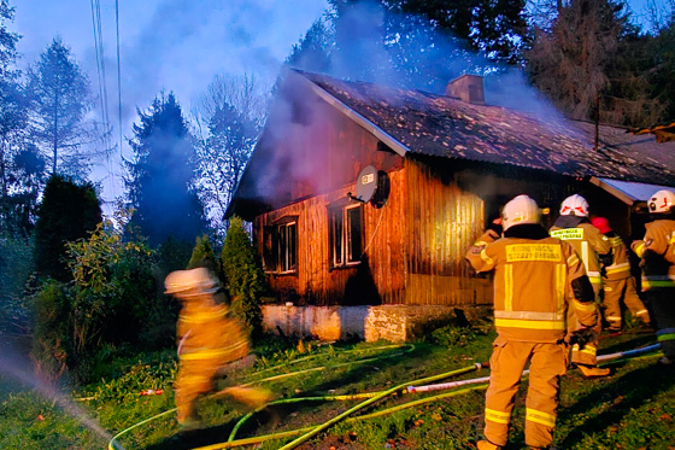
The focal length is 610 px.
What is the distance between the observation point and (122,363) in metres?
11.5

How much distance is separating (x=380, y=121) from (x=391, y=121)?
1.41ft

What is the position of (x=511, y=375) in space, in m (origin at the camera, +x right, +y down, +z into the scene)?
(1.30, 1.11, 4.60)

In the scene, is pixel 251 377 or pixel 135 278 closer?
pixel 251 377

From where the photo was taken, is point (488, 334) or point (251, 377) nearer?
point (251, 377)

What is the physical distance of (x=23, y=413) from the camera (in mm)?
8760

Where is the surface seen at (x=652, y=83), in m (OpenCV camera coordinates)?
(16.18, -7.22, 30.29)

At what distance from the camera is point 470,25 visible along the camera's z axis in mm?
35102

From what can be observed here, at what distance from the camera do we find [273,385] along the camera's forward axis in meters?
8.62

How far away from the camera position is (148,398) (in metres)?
8.85

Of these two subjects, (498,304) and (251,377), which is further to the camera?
(251,377)

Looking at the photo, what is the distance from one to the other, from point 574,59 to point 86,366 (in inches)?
1121

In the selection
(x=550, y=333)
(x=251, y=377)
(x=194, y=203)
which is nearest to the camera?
(x=550, y=333)

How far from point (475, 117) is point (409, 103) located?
181 cm

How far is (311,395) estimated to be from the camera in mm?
7783

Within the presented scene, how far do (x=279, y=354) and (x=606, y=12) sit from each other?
27.8 metres

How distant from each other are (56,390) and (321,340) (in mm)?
5604

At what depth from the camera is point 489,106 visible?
59.3 ft

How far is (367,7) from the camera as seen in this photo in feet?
121

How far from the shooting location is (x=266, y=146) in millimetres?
17653

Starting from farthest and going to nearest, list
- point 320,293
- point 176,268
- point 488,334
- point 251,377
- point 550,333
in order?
point 176,268, point 320,293, point 488,334, point 251,377, point 550,333

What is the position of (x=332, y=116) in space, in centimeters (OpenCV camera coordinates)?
(-12, -266, 1487)

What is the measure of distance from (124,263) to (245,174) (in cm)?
678
